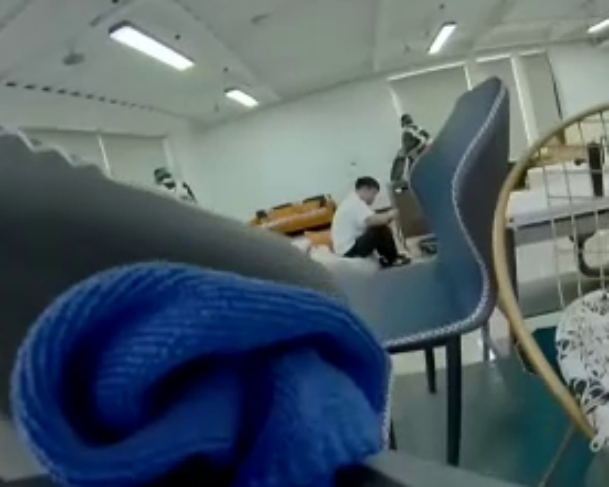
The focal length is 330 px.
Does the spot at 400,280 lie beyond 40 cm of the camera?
yep
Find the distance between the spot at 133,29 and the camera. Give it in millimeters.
2146 mm
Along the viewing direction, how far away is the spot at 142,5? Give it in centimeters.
230.6 cm
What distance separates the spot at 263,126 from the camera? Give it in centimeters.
498.1 cm
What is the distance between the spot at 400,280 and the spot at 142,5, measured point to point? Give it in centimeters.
303.5 cm
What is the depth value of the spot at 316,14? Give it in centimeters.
346.5 cm
